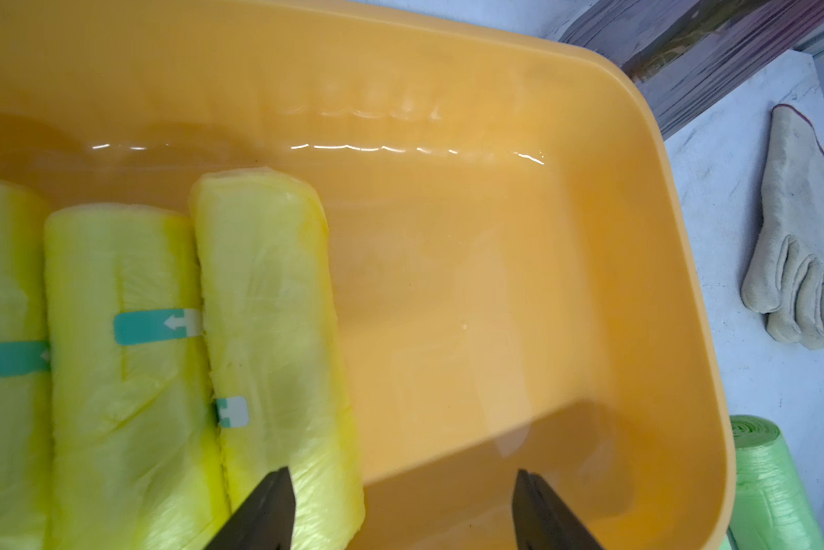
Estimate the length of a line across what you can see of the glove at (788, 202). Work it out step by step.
Real span ≈ 25.0 cm
Edge pixels: (782, 103), (798, 342)
Span in the image = √((798 − 782)² + (342 − 103)²) = 240 px
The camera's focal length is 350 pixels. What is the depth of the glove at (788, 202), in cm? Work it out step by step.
Distance from the camera = focal length × real span / span in the image = 350 × 25.0 / 240 = 36.5 cm
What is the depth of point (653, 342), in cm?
20.9
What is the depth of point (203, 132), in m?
0.165
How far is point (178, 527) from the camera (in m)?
0.108
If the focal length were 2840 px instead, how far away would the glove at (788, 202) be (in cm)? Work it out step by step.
Distance from the camera = focal length × real span / span in the image = 2840 × 25.0 / 240 = 295.8 cm
